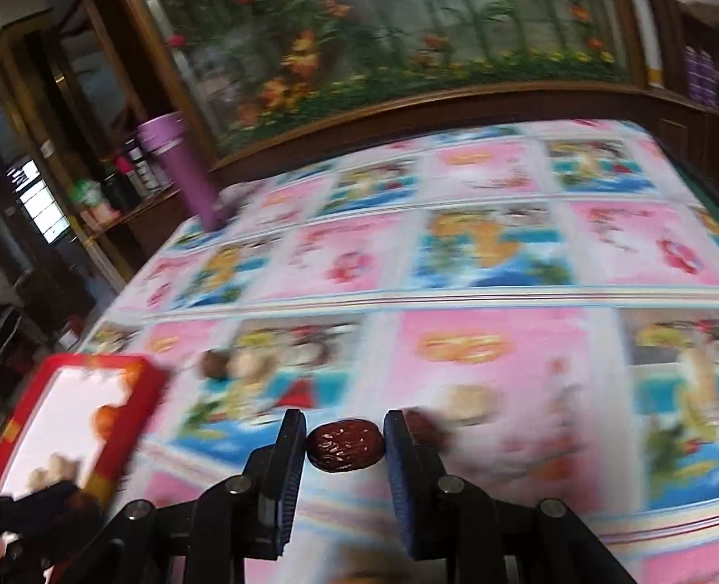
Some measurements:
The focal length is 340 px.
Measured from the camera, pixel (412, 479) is 7.8 cm away.
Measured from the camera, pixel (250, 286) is 32.7 cm away.
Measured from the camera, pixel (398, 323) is 22.3 cm away.
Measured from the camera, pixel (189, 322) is 31.8 cm away.
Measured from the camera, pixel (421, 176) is 40.0 cm away.
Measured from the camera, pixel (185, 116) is 120.3 cm away.
